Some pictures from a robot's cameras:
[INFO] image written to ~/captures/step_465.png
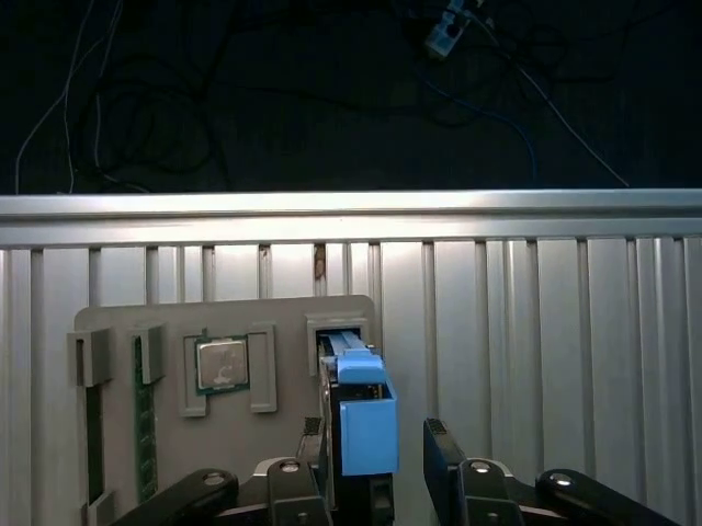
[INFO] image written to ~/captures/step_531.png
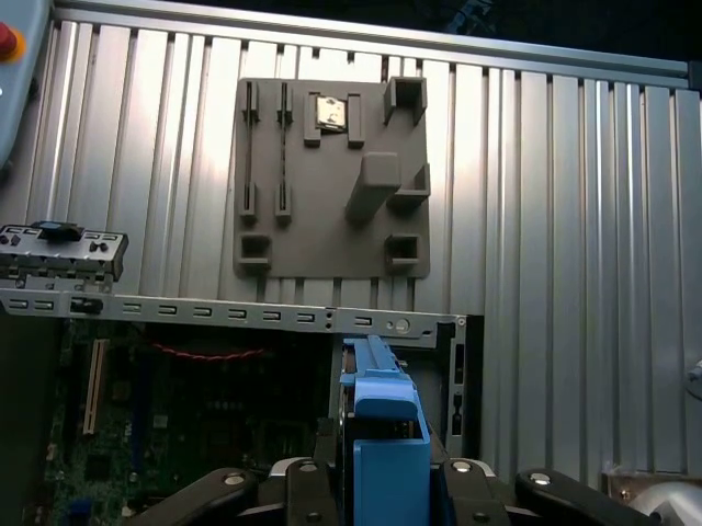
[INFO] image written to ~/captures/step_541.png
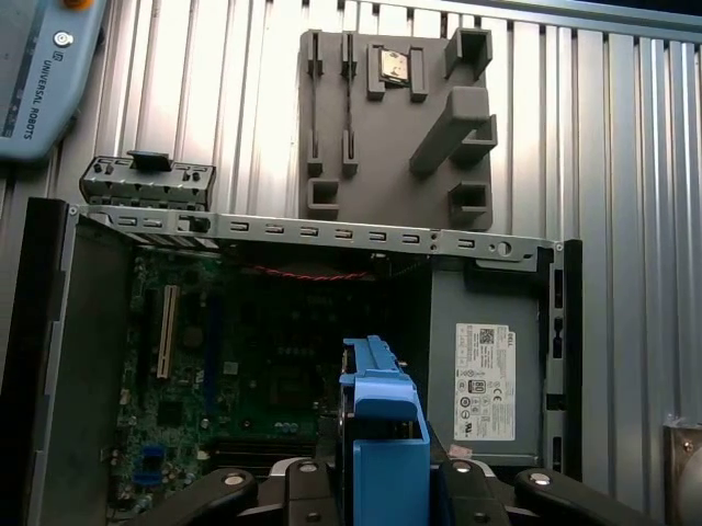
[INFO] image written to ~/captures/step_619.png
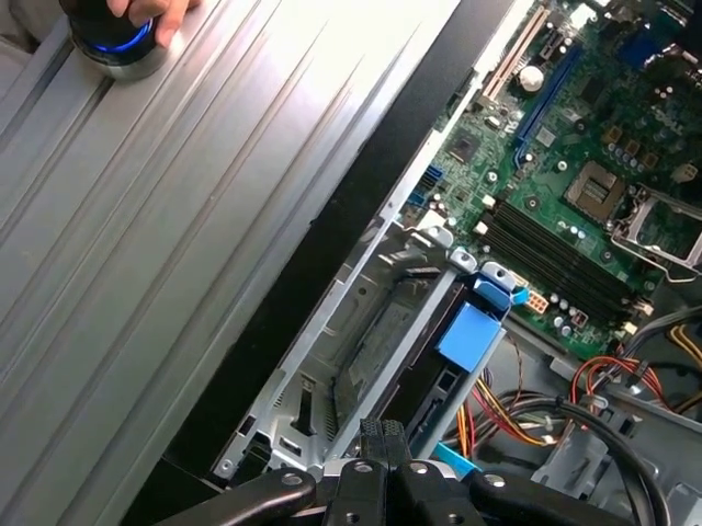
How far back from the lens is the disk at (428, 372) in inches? 7.8 inches.
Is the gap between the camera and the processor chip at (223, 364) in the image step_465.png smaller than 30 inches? Yes.
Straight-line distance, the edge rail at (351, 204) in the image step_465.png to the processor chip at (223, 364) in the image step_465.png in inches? 5.7 inches.
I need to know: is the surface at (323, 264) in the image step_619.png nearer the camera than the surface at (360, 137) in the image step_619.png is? Yes.
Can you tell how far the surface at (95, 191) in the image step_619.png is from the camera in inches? 13.3 inches.
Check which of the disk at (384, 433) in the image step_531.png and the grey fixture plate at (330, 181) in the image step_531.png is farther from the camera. The grey fixture plate.
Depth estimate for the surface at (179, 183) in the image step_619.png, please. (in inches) 13.5 inches.
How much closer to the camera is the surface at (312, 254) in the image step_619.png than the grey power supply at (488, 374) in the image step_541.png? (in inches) 4.7 inches.
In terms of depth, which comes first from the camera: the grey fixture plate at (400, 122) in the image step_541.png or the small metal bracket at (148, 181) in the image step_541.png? The small metal bracket.
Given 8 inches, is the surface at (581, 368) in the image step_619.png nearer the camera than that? No.
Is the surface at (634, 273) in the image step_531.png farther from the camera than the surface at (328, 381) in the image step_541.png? Yes.
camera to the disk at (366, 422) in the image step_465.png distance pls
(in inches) 6.1 inches.
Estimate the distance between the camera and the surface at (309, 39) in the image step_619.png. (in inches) 13.8 inches.
